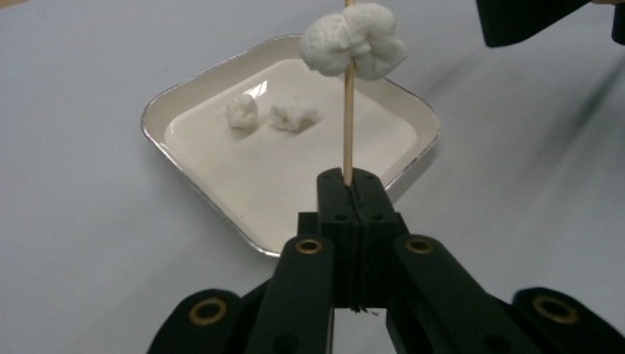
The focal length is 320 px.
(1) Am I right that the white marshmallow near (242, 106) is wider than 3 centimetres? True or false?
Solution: false
